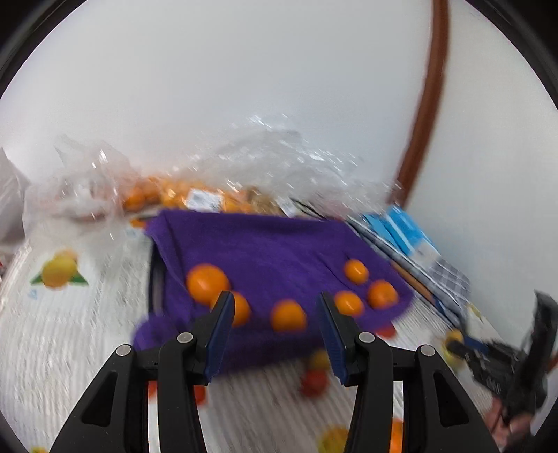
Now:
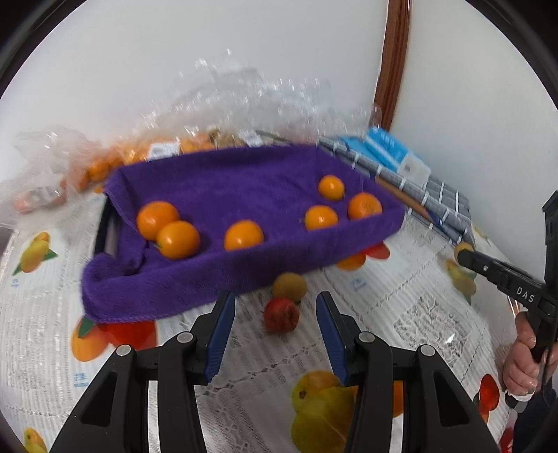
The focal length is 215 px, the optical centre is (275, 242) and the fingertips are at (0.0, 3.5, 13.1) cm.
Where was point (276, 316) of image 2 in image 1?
[307, 383]
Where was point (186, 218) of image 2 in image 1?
[234, 286]
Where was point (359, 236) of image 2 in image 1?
[377, 322]
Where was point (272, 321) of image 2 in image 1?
[304, 386]
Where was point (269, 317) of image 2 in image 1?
[302, 383]
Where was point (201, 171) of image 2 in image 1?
[241, 234]
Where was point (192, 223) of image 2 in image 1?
[240, 292]
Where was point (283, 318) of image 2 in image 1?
[312, 385]
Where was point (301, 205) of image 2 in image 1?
[330, 287]
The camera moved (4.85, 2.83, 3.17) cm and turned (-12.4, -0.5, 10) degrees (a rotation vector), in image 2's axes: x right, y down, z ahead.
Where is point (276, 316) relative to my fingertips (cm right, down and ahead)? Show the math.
Same point in image 1: (307, 383)
Lens distortion: too large to triangulate
Depth by eye ≈ 13.1 cm
Right of the camera ≈ 0.1 cm
Down from the camera ≈ 4.7 cm
Offset = (right, down, depth) - fingertips = (0.1, 4.7, 13.1) - (0.0, 3.5, 13.1) = (0.1, 1.2, 0.0) cm
Would closing now pinch that exact spot? maybe
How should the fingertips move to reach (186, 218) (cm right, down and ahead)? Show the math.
Same point in image 1: (234, 286)
Lens distortion: too large to triangulate
Depth by eye ≈ 21.1 cm
Right of the camera ≈ -9.3 cm
Down from the camera ≈ -2.5 cm
Offset = (right, down, depth) - fingertips = (-9.3, -2.5, 21.1) - (0.0, 3.5, 13.1) = (-9.3, -6.0, 8.0) cm
Would closing now pinch that exact spot? no
